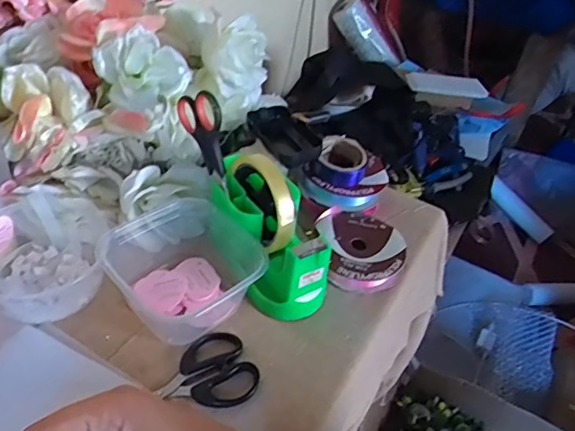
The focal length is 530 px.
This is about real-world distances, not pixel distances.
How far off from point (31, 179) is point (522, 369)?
2.873 feet

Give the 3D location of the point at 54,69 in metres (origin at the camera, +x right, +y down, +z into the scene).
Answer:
(-0.216, -0.136, 0.490)

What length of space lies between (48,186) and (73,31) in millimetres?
154

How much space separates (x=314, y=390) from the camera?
1.394ft

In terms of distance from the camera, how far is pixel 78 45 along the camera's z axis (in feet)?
1.652

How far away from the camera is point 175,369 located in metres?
0.423

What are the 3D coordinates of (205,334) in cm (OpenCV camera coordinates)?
(-7.0, 10.2, 45.2)

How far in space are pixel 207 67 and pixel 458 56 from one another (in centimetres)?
121.6

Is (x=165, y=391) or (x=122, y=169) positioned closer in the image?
(x=165, y=391)

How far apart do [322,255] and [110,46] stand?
0.893 feet

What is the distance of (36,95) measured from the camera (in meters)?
0.495

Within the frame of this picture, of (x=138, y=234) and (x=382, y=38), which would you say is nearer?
(x=138, y=234)

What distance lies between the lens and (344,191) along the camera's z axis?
22.08 inches

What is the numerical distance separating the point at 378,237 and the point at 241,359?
0.647 feet

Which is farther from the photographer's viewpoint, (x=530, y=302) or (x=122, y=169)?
(x=530, y=302)

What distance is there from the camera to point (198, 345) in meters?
0.438

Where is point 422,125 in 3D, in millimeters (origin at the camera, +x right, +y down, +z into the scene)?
(268, -178, 1046)

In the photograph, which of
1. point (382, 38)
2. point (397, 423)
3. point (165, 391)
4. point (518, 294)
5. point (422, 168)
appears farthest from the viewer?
point (382, 38)

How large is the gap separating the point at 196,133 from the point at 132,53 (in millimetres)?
102

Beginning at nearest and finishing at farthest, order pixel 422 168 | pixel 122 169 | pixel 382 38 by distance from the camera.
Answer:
pixel 122 169
pixel 422 168
pixel 382 38

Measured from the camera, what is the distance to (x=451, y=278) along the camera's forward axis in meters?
1.170

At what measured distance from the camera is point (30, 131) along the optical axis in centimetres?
48.7

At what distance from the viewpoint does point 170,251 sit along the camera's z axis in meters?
0.516
